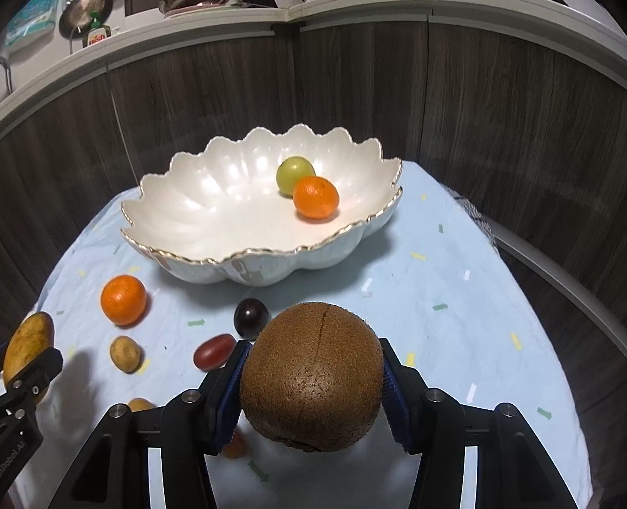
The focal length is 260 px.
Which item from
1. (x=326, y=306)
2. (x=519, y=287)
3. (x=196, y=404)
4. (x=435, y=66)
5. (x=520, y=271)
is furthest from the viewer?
(x=520, y=271)

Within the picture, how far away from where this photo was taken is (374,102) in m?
0.450

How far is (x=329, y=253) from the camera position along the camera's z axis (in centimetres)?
17.5

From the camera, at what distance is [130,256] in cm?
25.7

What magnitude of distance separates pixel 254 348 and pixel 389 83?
494 millimetres

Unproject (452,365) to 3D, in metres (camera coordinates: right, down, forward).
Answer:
(0.095, 0.073, 0.150)

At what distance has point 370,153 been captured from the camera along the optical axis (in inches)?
11.28

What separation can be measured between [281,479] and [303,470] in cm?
1.4

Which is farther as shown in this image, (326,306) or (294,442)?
(326,306)

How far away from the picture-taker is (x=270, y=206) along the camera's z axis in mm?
306

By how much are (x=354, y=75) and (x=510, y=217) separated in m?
0.397

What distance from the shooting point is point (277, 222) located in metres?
0.278

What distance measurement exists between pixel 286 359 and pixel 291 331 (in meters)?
0.012

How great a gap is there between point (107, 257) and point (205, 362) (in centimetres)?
22.4

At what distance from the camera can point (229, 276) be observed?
17.1cm

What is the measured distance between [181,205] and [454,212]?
13.03 inches

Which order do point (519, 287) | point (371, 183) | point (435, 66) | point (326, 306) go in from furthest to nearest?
point (435, 66), point (371, 183), point (519, 287), point (326, 306)

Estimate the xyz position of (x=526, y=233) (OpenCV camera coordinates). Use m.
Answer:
(0.337, -0.041, 0.318)

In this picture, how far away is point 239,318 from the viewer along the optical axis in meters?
0.173

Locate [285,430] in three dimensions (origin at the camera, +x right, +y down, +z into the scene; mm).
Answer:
(-9, 55, 69)

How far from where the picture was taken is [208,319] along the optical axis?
19.4 cm

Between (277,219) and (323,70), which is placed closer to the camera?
(277,219)

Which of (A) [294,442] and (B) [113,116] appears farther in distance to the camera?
(B) [113,116]
